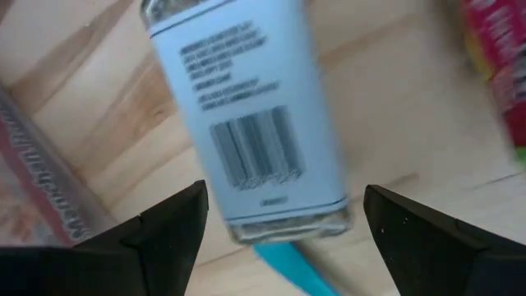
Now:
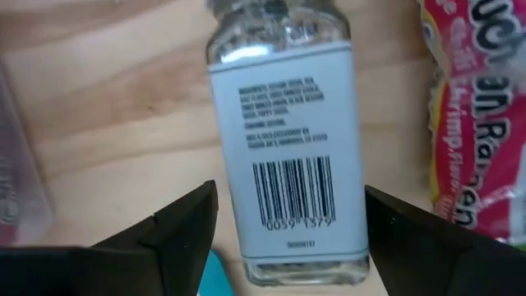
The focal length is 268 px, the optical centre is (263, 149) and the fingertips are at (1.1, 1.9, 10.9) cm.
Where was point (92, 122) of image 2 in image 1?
[120, 145]
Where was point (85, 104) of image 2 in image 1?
[109, 131]
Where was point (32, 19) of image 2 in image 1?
[36, 77]
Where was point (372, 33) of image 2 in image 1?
out of view
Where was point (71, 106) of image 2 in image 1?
[99, 138]
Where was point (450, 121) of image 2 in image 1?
out of view
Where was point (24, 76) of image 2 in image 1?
[55, 129]
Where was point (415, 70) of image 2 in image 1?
out of view
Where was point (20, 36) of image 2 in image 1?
[35, 97]
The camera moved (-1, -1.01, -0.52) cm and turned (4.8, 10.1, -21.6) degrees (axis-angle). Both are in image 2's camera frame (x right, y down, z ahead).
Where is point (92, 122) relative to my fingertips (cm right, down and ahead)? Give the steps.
In image 1: (120, 145)
Lens distortion: small
Without the rotation = (120, 145) rotated by (-4.8, -10.1, 21.6) degrees = (64, 100)
Shift in x = 64 - 92 = -28 px
Pixels from centre = 64 - 263 = -199 px
Depth = (focal length · move right - pixels from centre · move ahead) / shift = (268 · (-1) - (-199) · (-0.52)) / (-28) = (-268 - 103.48) / (-28) = -371.48 / (-28) = 13.3 cm
Right of the camera = (x - centre x) · depth / focal length = (92 - 263) · 13.3 / 268 = -8.5 cm
Down from the camera = (y - centre y) · depth / focal length = (122 - 149) · 13.3 / 268 = -1.3 cm
From the fingertips = (right, down, depth) - fingertips = (-8.5, -1.3, 13.3) - (1.1, 1.9, 10.9) = (-9.6, -3.2, 2.4) cm
If I closed now, would that point be between the fingertips? no
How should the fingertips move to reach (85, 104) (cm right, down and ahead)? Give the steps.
In image 1: (109, 131)
Lens distortion: small
Without the rotation = (109, 131) rotated by (-4.8, -10.1, 21.6) degrees = (58, 81)
Shift in x = 58 - 85 = -27 px
Pixels from centre = 58 - 263 = -205 px
Depth = (focal length · move right - pixels from centre · move ahead) / shift = (268 · (-1) - (-205) · (-0.52)) / (-27) = (-268 - 106.6) / (-27) = -374.6 / (-27) = 13.9 cm
Right of the camera = (x - centre x) · depth / focal length = (85 - 263) · 13.9 / 268 = -9.2 cm
Down from the camera = (y - centre y) · depth / focal length = (104 - 149) · 13.9 / 268 = -2.3 cm
From the fingertips = (right, down, depth) - fingertips = (-9.2, -2.3, 13.9) - (1.1, 1.9, 10.9) = (-10.3, -4.2, 3.0) cm
If I closed now, would that point be between the fingertips? no
